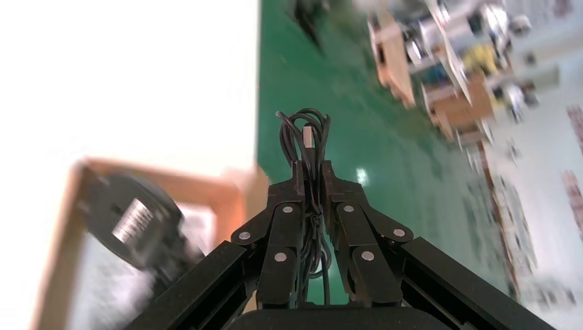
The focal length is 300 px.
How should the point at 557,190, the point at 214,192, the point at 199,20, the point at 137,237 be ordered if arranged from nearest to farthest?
the point at 137,237
the point at 214,192
the point at 199,20
the point at 557,190

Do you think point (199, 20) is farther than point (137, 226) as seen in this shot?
Yes

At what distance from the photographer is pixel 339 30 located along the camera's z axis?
106.03 inches

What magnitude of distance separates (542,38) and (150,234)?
5404mm

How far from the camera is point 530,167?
13.320ft

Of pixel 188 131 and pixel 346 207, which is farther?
pixel 188 131

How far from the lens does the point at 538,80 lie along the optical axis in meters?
4.056

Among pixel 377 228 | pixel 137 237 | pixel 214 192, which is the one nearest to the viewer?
pixel 377 228

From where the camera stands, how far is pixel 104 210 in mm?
233

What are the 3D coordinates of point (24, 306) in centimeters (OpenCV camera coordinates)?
(-23.0, 11.8, 25.4)

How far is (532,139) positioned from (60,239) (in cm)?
519.9

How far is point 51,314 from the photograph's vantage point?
0.259m

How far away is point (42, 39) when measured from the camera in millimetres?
302

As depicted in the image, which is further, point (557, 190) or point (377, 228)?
point (557, 190)

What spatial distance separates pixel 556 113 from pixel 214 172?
5.105 metres

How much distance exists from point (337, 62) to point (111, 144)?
2.417 metres

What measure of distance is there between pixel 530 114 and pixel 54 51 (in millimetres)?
5235

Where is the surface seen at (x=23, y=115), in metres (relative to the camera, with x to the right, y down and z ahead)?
(-0.253, -0.050, 0.278)

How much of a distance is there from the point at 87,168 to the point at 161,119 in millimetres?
133

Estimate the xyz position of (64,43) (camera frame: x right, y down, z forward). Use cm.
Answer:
(-24.4, -13.3, 31.7)

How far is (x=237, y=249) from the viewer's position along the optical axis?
9.6 cm

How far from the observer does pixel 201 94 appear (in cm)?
44.9

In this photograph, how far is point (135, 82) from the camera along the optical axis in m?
0.370
